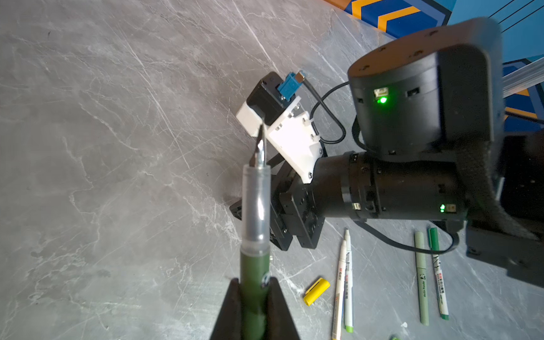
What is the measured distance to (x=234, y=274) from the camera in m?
0.26

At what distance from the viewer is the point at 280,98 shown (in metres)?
0.18

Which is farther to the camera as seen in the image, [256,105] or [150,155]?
[150,155]

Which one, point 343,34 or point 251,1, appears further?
point 343,34

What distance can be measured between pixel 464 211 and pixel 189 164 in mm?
268

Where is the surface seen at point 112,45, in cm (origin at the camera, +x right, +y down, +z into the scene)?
(-21.8, -15.9, 26.8)

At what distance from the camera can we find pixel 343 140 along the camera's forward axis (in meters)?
0.40

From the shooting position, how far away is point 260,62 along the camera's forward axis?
364 mm

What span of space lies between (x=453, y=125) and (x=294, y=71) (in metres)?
0.31

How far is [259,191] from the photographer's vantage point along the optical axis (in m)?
0.08

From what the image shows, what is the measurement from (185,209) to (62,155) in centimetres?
14.6

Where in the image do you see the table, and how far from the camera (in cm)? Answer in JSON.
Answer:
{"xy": [91, 148], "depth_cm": 22.9}

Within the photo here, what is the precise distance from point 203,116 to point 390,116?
0.782 feet

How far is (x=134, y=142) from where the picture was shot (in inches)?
9.85

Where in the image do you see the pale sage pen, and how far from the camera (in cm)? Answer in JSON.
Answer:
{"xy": [421, 278], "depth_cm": 38.0}

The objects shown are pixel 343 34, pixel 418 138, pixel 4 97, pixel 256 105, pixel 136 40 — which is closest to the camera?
pixel 418 138

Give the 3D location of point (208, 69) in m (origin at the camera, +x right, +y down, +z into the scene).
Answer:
(-0.099, -0.146, 0.319)

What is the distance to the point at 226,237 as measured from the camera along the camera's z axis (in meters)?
0.27

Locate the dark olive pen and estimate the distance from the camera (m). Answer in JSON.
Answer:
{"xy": [254, 265], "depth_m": 0.078}

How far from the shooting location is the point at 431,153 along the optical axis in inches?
5.54
